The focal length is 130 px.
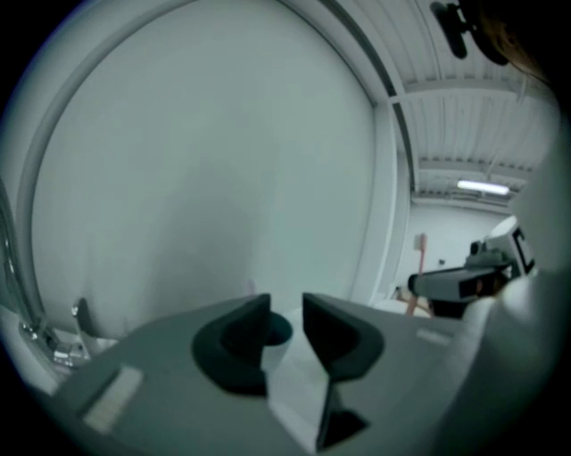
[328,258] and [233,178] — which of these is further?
[328,258]

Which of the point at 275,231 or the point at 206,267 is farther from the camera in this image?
the point at 275,231

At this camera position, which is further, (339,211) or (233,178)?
(339,211)

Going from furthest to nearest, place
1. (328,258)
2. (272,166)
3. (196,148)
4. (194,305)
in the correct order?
(328,258) > (272,166) > (194,305) > (196,148)

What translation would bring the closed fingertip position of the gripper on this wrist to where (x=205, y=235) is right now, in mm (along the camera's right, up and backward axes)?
(-191, 36, -170)

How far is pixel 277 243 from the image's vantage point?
0.42 meters

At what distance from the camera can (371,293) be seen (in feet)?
2.85

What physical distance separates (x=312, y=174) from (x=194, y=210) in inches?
16.12

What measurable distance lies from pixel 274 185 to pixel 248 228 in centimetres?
14.6

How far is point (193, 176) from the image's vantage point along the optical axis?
24.6cm

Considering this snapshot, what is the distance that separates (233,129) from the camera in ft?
0.92

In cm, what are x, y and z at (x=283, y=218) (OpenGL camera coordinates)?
(-0.8, 2.9, -41.9)

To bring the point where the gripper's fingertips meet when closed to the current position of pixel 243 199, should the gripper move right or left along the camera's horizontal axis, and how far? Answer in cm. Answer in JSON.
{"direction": "left", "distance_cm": 11.7}

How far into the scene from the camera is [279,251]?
425mm

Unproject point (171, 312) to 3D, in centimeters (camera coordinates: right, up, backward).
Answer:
(-27.3, -20.3, -23.2)

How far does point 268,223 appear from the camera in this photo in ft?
1.26

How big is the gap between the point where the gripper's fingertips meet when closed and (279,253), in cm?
31.9

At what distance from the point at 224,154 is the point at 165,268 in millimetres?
292

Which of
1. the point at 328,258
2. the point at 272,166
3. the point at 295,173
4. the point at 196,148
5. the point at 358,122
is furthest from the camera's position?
the point at 358,122

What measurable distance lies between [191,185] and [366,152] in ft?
3.59

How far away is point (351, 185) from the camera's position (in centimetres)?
69.7

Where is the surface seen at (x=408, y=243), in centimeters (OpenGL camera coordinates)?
(323.6, -42.0, -283.3)

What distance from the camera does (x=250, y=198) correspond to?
0.34 m

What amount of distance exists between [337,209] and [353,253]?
0.40 m

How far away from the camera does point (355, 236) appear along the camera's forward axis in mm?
824

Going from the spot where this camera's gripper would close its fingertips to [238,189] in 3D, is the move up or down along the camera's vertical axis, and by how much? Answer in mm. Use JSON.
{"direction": "up", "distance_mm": 149}

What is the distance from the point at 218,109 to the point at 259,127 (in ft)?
0.39
